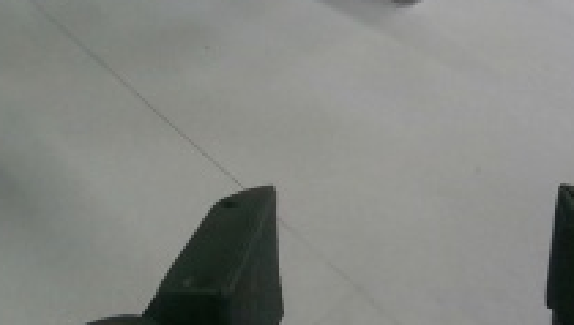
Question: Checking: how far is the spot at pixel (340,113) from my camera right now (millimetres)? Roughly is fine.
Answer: Close to 222 millimetres.

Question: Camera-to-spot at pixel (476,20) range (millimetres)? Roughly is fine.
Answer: Close to 251 millimetres.

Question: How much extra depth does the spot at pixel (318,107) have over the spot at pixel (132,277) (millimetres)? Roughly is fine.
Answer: The spot at pixel (318,107) is 42 millimetres farther back.

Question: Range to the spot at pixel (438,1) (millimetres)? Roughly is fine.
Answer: Approximately 264 millimetres.

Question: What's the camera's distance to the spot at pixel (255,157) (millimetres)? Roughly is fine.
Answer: 212 millimetres or so.

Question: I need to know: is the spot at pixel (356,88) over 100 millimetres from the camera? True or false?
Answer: true

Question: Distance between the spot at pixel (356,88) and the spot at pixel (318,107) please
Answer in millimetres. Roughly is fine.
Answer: Just about 18 millimetres.

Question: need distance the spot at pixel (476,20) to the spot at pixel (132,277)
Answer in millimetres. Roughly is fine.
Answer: They're about 173 millimetres apart.

